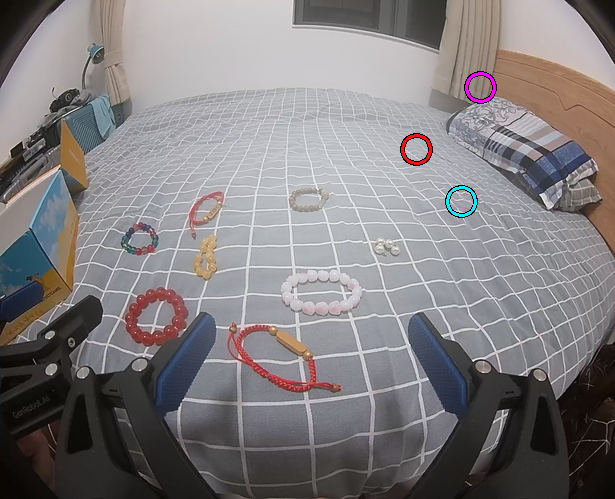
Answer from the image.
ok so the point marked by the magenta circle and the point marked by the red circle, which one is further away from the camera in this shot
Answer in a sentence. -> Checking the point marked by the magenta circle against the point marked by the red circle, the farther from the camera turns out to be the point marked by the magenta circle.
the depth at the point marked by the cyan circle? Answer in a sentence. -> The z-distance from the camera to the point marked by the cyan circle is 0.38 meters.
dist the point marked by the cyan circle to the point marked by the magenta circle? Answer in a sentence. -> The Euclidean distance from the point marked by the cyan circle to the point marked by the magenta circle measures 1.08 meters.
